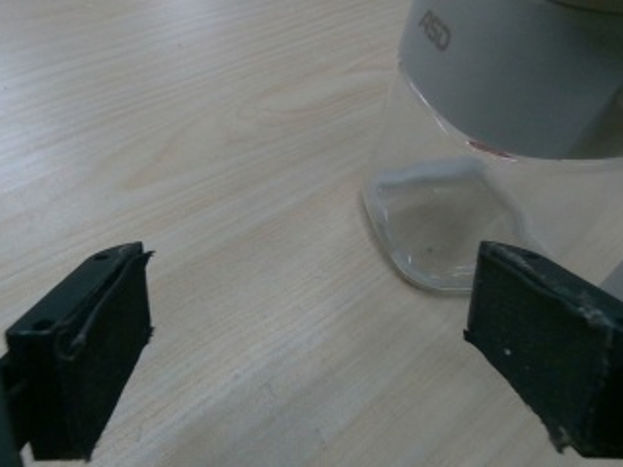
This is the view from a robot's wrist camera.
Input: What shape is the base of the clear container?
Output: A square with rounded corners
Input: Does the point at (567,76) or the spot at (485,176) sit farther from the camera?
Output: the spot at (485,176)
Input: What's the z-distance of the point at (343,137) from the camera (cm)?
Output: 22.5 cm
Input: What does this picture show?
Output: A clear container with a grey upper part stands on a pale wood-grain surface, with two black gripper fingers in view.
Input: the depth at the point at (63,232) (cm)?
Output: 16.2 cm
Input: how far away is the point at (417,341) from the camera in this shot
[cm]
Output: 15.0 cm
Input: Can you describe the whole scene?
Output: Two dark gripper fingers with worn, ragged edges reach in from the lower left and right over a light surface with a wood-grain pattern. At the upper right, partly cut off by the frame, is a see-through container with a grey upper section that has dark lettering on it. The rest of the surface is mostly bare.
